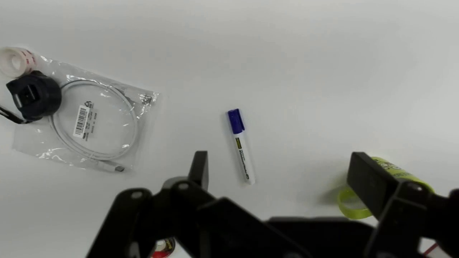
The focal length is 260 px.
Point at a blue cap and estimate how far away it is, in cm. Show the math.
Pixel: (238, 128)
Endpoints: (232, 109), (239, 133)
Size in pixels = √((239 - 232)² + (133 - 109)²) = 25 px
Physical size ≈ 3.9 cm
Depth = focal length · physical size / size in pixels = 260 · 3.9 / 25 = 40.6 cm
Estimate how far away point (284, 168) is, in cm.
45.4
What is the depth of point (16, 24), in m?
0.38
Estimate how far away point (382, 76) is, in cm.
42.0
